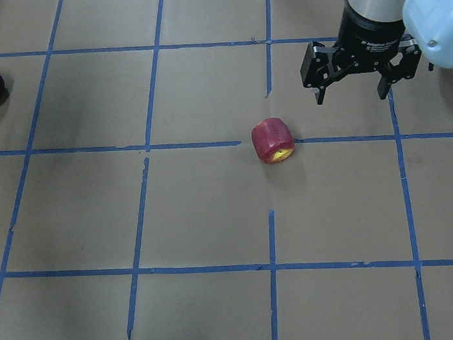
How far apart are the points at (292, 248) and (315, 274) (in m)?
0.06
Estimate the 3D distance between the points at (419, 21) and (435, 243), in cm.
54.0
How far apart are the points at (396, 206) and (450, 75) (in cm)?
30.4
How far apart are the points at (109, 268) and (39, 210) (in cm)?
18.5
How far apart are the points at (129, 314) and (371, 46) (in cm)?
58.2
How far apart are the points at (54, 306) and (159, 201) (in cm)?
24.7
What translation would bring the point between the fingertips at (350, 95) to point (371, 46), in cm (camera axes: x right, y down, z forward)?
-0.3, -3.9, -13.7
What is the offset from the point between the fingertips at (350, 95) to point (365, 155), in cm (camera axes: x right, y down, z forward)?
7.0, 9.0, 20.9
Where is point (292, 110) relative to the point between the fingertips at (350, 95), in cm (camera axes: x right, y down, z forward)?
-6.5, -0.1, 25.7
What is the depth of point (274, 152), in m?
0.82
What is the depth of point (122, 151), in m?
0.90
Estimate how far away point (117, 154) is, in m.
0.90
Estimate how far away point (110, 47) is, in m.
1.00
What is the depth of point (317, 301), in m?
0.76
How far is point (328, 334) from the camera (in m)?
0.74
